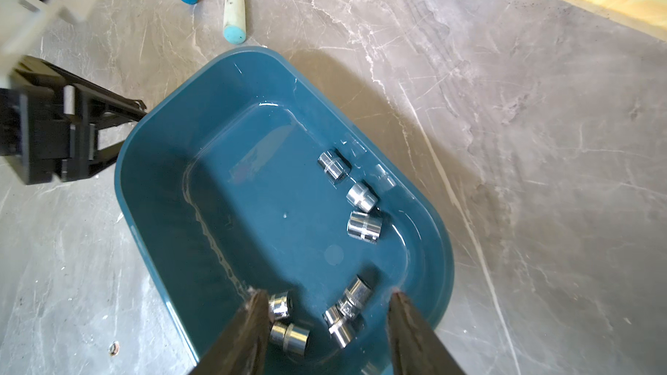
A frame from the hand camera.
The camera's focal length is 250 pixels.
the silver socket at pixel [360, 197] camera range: 21 centimeters.
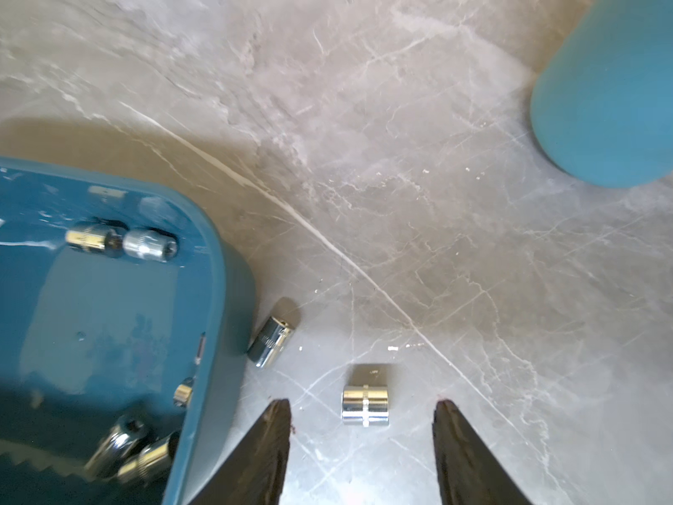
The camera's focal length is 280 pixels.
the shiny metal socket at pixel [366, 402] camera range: 16 centimeters.
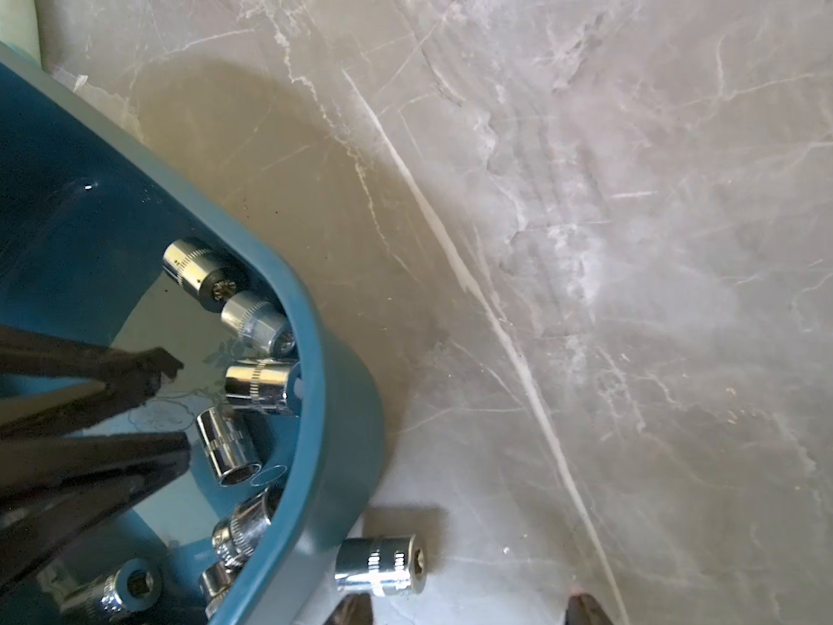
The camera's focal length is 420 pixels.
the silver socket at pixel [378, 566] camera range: 13 centimeters.
